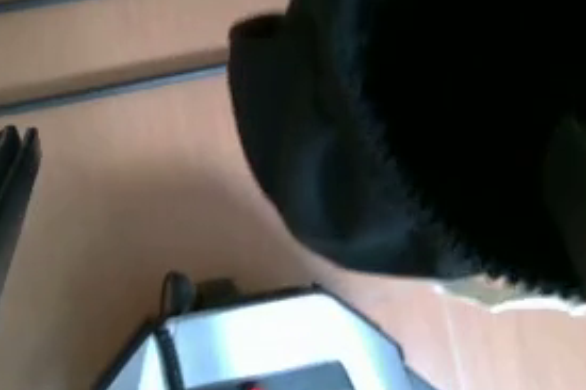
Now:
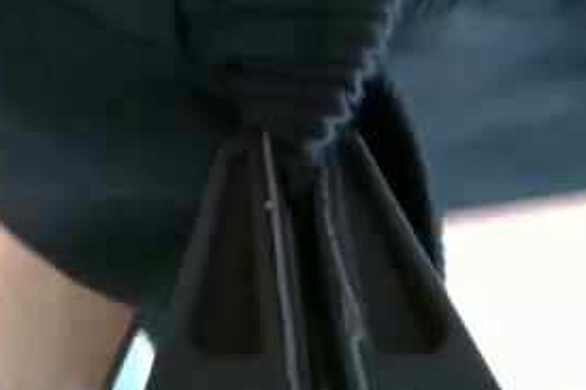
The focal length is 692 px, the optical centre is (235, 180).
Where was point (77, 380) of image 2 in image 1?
[63, 366]
